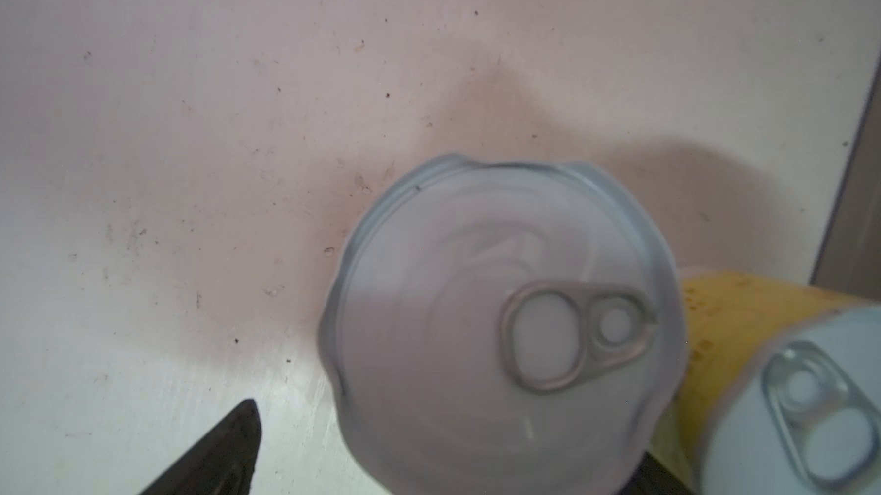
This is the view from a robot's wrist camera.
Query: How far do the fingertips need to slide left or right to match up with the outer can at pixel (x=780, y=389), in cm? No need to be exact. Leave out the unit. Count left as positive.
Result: -8
